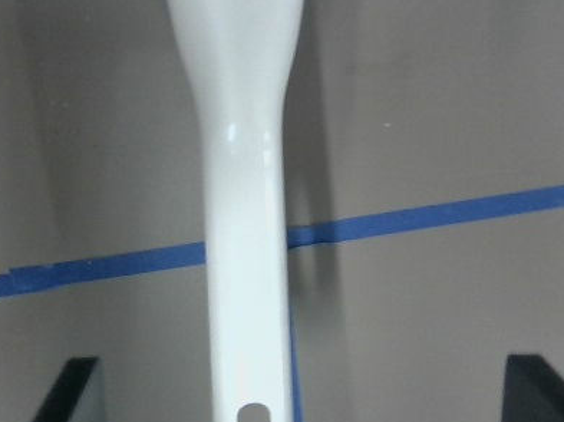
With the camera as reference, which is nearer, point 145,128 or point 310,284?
point 145,128

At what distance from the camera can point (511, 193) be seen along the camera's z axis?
0.896 ft

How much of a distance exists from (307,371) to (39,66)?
0.166 meters

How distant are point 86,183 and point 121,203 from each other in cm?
1.5

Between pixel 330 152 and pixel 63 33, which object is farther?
pixel 330 152

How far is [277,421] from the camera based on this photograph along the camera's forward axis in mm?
218

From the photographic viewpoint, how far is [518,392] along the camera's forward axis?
13.8 cm

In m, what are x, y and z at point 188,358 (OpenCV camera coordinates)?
(-0.039, 0.062, 0.282)

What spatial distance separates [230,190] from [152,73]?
6.5 cm

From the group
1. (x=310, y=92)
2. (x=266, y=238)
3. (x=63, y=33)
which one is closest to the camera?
(x=266, y=238)

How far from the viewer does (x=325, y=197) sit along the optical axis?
261 mm

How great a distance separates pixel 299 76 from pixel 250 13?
0.221 ft

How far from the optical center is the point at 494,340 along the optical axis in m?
0.302

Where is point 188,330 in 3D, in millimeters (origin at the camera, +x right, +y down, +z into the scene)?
(-39, 50, 276)

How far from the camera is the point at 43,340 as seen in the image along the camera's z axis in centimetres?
26.8

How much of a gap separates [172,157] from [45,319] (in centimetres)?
8.5

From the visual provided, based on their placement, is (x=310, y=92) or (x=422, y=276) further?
(x=422, y=276)

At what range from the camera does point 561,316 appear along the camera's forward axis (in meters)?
0.302

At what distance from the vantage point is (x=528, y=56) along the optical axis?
251 mm

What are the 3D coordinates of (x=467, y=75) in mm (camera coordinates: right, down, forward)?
(68, -50, 250)

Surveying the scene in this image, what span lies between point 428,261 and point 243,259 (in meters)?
0.108

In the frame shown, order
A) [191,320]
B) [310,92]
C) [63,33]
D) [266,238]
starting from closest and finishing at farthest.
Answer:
1. [266,238]
2. [63,33]
3. [310,92]
4. [191,320]

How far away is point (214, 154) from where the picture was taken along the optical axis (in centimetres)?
19.0
